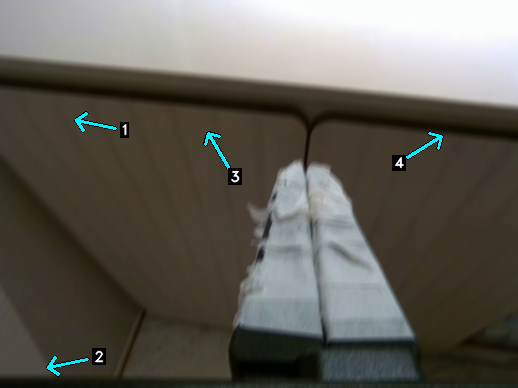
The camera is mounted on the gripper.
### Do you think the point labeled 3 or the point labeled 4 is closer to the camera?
the point labeled 4

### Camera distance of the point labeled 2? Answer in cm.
73 centimeters

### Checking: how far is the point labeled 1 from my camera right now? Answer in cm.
41 centimeters

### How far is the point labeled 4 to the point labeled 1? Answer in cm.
39 centimeters

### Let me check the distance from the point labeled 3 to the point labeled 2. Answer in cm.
66 centimeters

